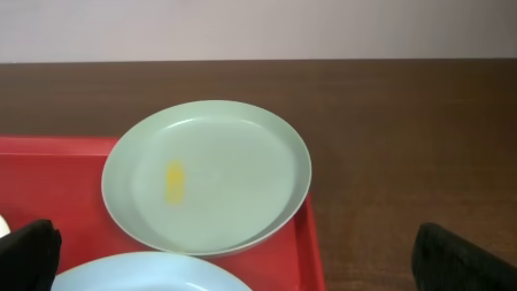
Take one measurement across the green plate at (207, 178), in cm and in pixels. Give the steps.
True span ≈ 18.3 cm
Edge pixels: (102, 178), (309, 178)
Apparent span = 309 - 102 = 207 px
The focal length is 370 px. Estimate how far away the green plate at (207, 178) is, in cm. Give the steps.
Distance from the camera = focal length × true span / apparent span = 370 × 18.3 / 207 = 32.7 cm
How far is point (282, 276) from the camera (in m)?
0.268
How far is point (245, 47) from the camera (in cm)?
61.4
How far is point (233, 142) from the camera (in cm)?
38.4
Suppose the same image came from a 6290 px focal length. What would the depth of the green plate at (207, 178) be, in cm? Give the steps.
Distance from the camera = focal length × true span / apparent span = 6290 × 18.3 / 207 = 556.1 cm
